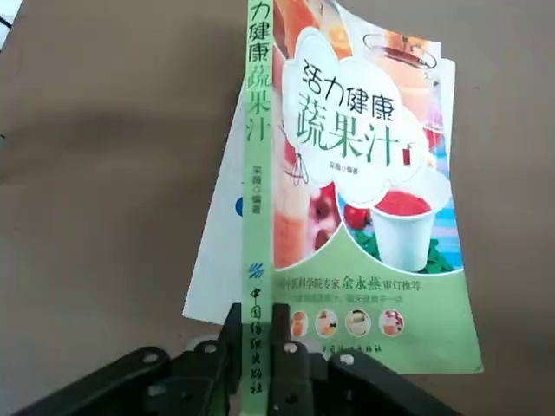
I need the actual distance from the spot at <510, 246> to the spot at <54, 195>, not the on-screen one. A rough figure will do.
Roughly 391 mm in a straight line.
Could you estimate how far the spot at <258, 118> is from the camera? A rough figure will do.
Depth: 151 mm.
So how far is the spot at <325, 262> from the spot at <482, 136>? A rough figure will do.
Estimated: 223 mm.
